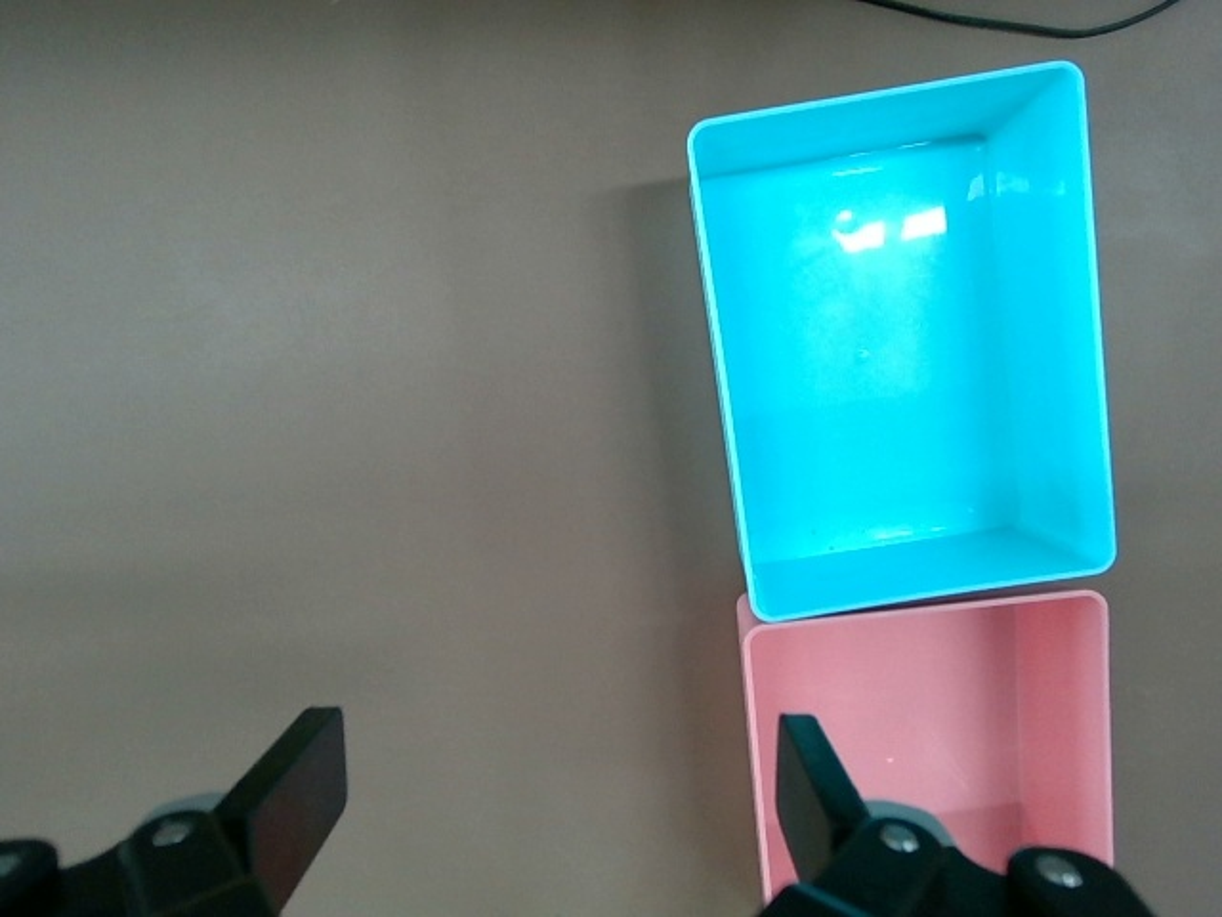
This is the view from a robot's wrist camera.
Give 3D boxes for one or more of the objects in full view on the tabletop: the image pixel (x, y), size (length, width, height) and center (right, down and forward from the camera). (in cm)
1. blue plastic bin: [902, 283]; [32.6, 23.6, 9.2]; [19.7, -7.3, 51.6] cm

